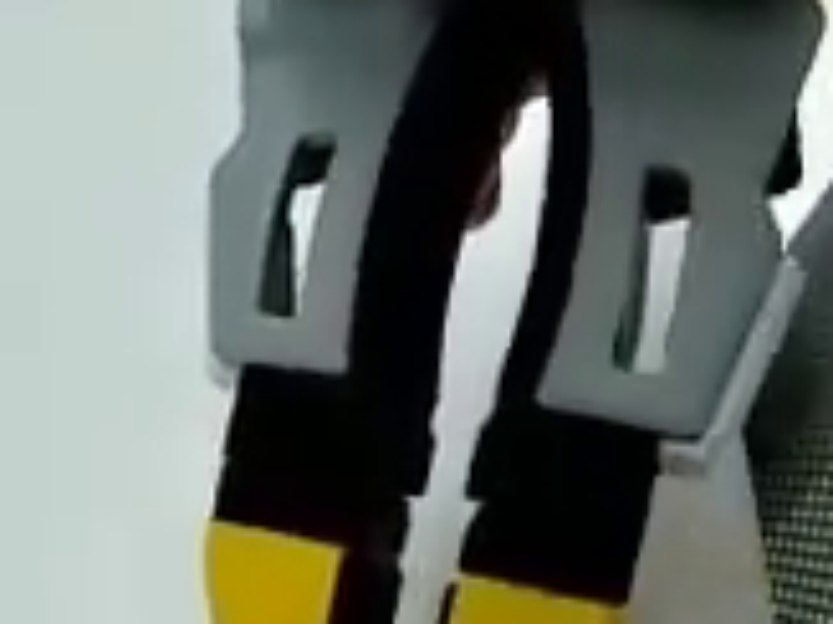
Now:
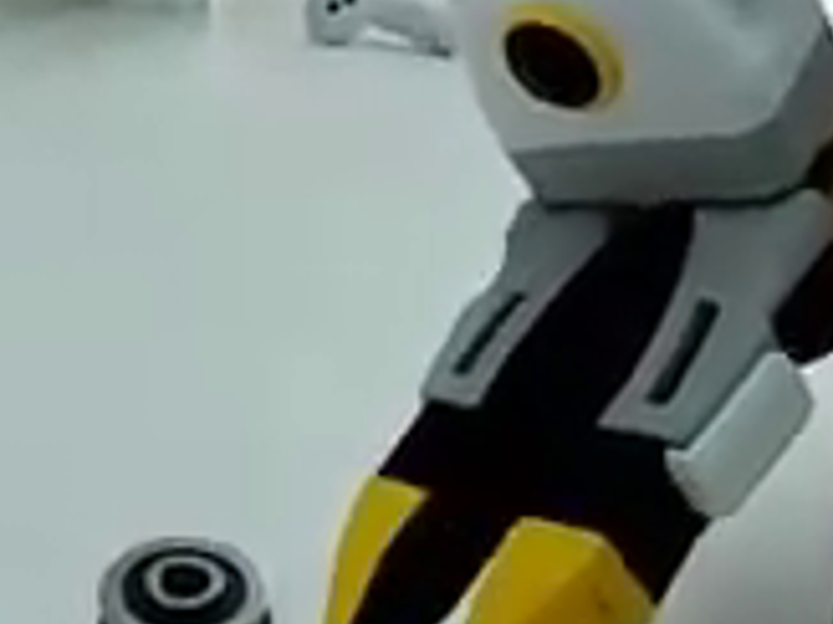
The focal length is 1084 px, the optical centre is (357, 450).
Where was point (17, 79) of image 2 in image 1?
out of view
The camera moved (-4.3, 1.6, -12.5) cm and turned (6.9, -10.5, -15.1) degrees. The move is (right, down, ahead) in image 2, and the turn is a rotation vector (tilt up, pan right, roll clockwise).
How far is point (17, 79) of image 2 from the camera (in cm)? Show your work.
Same point in image 1: out of view, so can't triangulate
Estimated depth ≈ 67.4 cm
